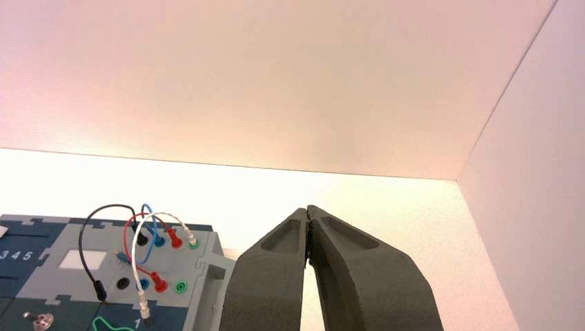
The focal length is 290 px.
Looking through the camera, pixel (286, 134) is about 54.4 centimeters away.
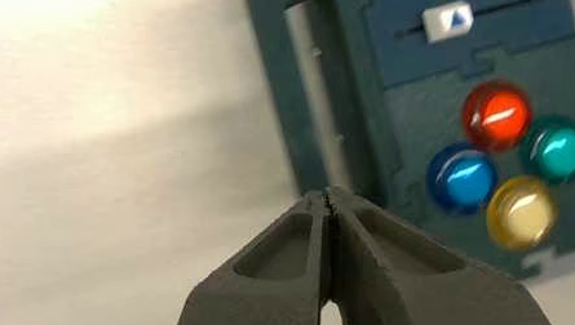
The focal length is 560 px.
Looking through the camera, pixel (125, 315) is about 33.7 centimeters away.
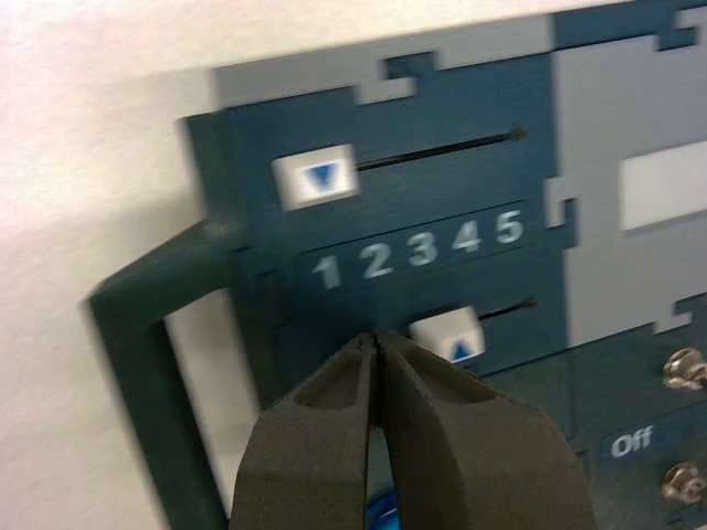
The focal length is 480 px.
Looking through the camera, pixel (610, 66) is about 15.0 centimeters away.
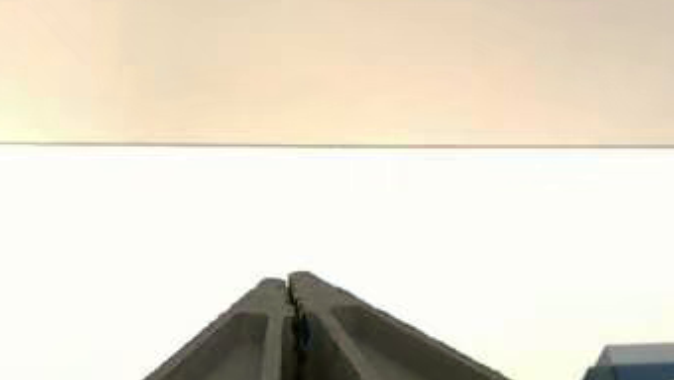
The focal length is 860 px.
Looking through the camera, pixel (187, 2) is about 51.3 centimeters away.
